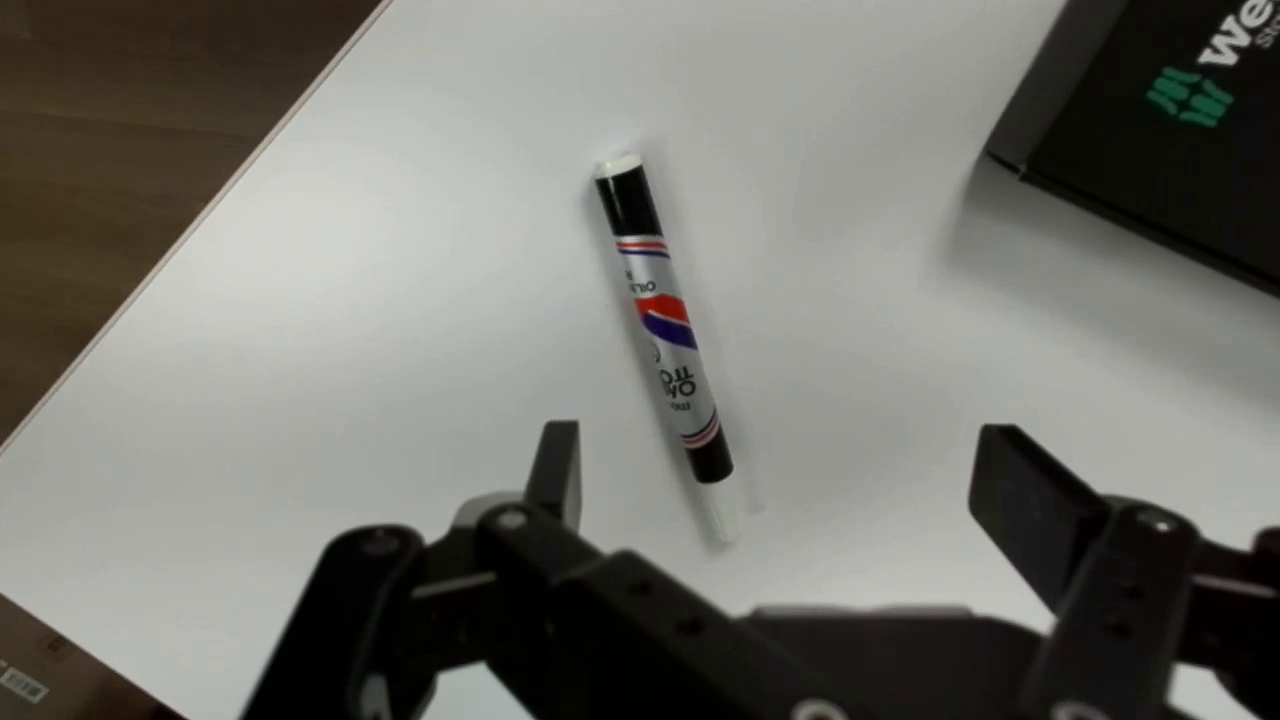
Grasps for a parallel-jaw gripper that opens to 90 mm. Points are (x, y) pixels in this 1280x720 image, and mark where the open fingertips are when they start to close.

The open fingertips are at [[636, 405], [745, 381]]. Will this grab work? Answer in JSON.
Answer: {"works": true}

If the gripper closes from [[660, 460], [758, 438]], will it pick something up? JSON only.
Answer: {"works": false, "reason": "off_balance"}

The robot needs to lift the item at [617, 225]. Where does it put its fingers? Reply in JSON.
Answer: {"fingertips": [[618, 340], [722, 313]]}

